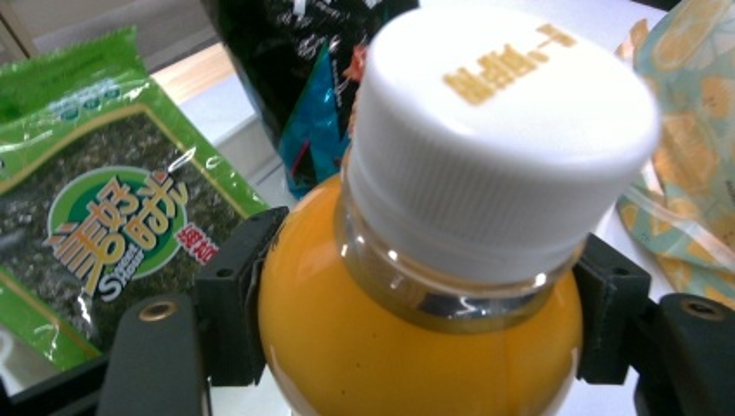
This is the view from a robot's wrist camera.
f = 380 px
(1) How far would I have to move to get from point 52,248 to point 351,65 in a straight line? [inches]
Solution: About 5.9 in
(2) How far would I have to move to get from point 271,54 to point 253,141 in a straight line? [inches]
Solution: About 3.1 in
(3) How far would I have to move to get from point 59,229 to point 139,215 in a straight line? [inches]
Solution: About 1.1 in
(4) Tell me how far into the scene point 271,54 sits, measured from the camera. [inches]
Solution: About 6.7 in
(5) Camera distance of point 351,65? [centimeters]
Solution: About 18.2 cm
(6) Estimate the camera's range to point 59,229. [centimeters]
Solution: About 15.3 cm
